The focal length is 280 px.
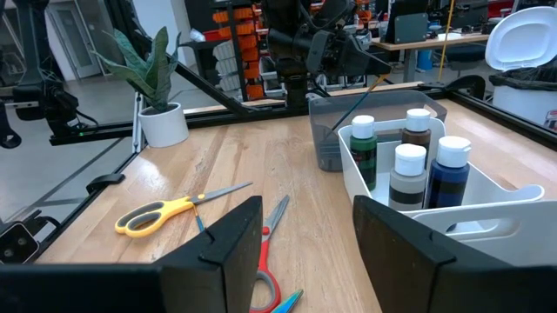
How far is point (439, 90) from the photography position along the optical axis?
677 mm

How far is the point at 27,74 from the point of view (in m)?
0.63

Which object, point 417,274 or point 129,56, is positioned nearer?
point 417,274

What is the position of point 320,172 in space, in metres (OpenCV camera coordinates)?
(0.067, 0.023, 0.449)

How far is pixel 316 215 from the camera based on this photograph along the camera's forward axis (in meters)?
0.36

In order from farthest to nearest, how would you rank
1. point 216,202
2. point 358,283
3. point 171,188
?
point 171,188 → point 216,202 → point 358,283

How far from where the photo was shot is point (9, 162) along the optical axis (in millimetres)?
3006

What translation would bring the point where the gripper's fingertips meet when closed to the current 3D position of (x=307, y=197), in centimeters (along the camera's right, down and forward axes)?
(3.0, 3.7, 28.3)

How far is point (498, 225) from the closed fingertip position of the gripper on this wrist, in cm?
20.6

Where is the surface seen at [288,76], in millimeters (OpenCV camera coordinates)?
(23, -191, 665)

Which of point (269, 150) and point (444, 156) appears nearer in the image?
point (444, 156)

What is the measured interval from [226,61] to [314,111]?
2.46 metres

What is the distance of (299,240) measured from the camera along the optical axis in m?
0.32

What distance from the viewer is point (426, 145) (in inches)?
13.86

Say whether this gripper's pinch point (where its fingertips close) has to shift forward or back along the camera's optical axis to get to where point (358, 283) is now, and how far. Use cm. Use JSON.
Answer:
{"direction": "forward", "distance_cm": 15.2}

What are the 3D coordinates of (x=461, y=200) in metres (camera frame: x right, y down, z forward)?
(0.188, 0.044, 0.287)

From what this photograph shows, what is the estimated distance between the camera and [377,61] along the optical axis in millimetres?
416

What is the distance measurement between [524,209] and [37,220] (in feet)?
1.74

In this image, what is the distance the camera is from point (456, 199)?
28.1cm

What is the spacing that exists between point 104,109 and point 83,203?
3.63m

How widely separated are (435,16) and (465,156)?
9.171ft

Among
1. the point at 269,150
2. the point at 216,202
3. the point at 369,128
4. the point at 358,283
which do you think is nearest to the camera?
the point at 358,283

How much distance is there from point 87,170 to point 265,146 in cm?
269.1

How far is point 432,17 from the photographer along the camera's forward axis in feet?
8.08

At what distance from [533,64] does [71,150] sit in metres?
4.12

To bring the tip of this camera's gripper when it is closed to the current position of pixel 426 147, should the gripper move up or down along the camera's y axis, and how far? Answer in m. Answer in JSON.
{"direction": "up", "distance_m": 0.032}

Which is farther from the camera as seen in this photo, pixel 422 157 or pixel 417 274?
pixel 422 157
